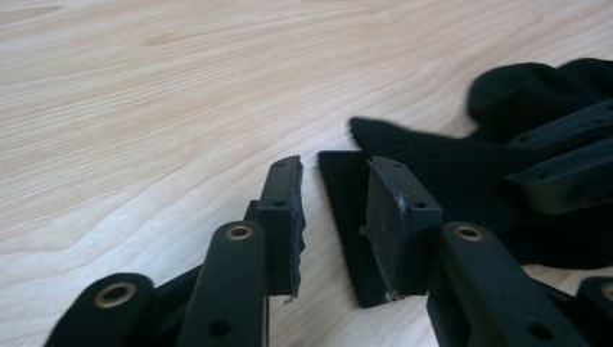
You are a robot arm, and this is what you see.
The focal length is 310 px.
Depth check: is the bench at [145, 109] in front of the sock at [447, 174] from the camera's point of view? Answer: nope
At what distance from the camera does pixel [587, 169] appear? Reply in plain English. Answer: Pixel [587, 169] is at a depth of 9.1 cm.
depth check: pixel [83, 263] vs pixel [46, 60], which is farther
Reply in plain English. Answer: In this photo, of pixel [83, 263] and pixel [46, 60], the more distant one is pixel [46, 60].
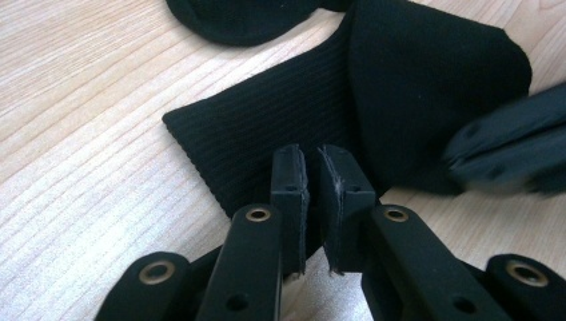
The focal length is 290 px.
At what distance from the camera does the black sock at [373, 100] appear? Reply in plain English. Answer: The black sock at [373, 100] is at a depth of 12.1 cm.
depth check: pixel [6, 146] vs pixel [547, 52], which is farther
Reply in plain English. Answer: In this photo, of pixel [6, 146] and pixel [547, 52], the more distant one is pixel [547, 52].
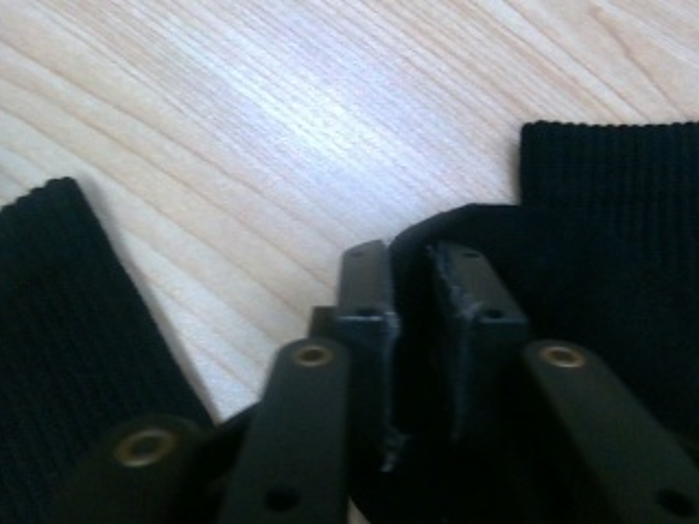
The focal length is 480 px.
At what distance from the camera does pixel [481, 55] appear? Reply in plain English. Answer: Pixel [481, 55] is at a depth of 12.8 cm.
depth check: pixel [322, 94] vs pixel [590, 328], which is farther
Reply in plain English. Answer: In this photo, of pixel [322, 94] and pixel [590, 328], the more distant one is pixel [322, 94].
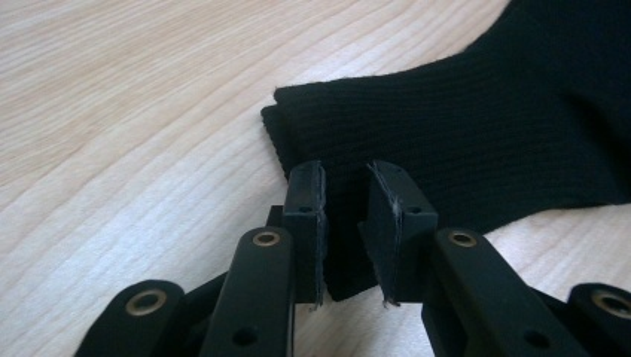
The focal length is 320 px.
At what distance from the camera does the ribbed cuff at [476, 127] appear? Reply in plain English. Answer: The ribbed cuff at [476, 127] is at a depth of 12.2 cm.
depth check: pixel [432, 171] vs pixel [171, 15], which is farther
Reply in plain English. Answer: In this photo, of pixel [432, 171] and pixel [171, 15], the more distant one is pixel [171, 15].
